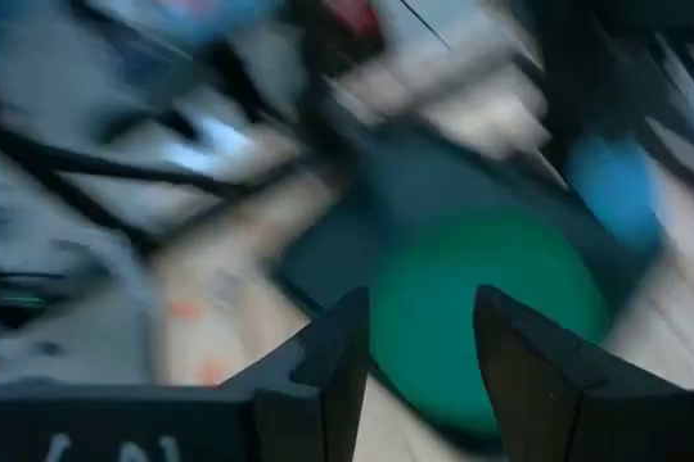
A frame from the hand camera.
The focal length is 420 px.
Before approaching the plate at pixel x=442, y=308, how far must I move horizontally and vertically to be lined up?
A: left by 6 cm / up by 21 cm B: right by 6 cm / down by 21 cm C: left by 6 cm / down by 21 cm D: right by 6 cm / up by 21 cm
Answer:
B: right by 6 cm / down by 21 cm
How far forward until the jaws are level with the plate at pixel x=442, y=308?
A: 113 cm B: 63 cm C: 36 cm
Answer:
C: 36 cm
